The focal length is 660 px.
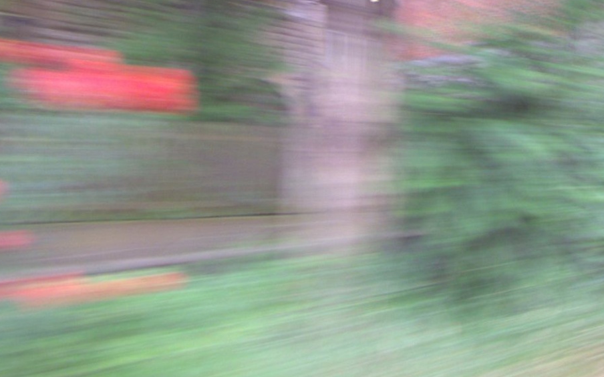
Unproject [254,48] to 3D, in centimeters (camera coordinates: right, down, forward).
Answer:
(-119, -338, 1649)

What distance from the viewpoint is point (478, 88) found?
4044mm

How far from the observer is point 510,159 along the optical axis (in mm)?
3896

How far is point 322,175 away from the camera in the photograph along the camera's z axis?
138 inches

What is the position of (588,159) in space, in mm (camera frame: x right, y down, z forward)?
(1859, -180, 4196)

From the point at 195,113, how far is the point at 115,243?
1.95 m

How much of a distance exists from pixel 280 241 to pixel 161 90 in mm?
2350

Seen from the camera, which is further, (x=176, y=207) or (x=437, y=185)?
(x=176, y=207)

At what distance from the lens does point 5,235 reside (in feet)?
19.6

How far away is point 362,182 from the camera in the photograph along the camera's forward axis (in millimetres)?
3539

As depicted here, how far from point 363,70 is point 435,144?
2.94 ft

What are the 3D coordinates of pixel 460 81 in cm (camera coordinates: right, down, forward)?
(99, -65, 406)

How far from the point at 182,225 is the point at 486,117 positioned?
388cm

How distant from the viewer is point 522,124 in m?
3.93

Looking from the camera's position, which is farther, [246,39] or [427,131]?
[246,39]

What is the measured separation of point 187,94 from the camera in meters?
7.81

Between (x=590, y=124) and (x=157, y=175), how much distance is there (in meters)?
4.26

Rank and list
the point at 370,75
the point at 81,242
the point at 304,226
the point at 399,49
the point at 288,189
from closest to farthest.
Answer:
the point at 370,75 < the point at 399,49 < the point at 81,242 < the point at 304,226 < the point at 288,189

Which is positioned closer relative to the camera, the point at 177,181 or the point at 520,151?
the point at 520,151

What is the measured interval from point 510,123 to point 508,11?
0.66 m

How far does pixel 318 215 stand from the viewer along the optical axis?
809 cm

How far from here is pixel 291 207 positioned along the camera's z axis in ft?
26.5

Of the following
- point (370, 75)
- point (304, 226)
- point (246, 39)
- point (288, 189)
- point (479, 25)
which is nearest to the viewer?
point (370, 75)
